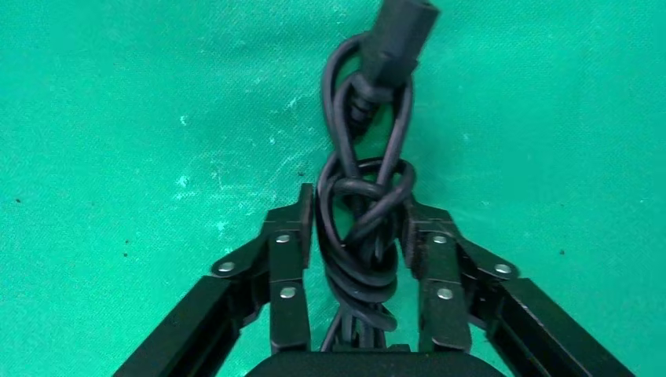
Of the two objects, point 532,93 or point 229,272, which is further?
point 532,93

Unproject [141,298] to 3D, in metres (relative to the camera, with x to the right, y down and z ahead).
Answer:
(-0.110, 0.061, 0.194)

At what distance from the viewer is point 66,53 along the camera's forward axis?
0.16 m

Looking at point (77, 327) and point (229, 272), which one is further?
point (77, 327)

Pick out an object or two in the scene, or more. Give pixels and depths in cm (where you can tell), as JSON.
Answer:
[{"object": "power cord", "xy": [366, 236]}, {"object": "plug", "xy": [400, 35], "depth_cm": 11.3}]

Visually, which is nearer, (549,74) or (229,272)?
(229,272)

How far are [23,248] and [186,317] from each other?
0.16m

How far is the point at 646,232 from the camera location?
177mm

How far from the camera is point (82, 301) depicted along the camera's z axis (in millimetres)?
195

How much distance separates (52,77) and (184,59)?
6.6cm

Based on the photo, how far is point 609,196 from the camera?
17.3 cm

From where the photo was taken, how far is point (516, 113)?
163 mm

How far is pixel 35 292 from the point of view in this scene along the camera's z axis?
194 millimetres

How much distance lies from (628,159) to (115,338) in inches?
11.67

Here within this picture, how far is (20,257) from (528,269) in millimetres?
280

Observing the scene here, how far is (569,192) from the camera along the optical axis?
172 millimetres

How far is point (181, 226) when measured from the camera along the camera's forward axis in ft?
0.59

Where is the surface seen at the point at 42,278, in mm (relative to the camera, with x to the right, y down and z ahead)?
(-165, 49, 192)
